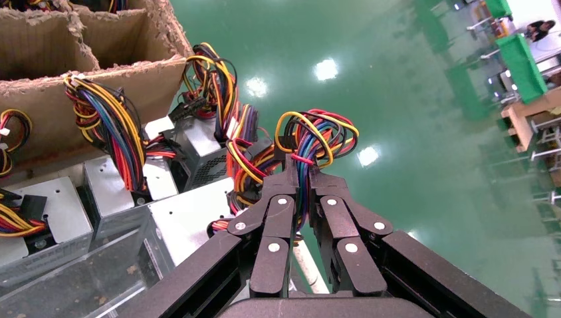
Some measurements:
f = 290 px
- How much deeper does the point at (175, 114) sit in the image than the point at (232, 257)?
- 291 millimeters
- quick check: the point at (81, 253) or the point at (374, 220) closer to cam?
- the point at (374, 220)
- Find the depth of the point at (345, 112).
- 2107 millimeters
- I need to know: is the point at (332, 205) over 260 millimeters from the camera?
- no
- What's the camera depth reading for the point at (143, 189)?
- 323 millimeters
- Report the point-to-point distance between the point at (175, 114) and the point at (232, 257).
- 329 millimeters
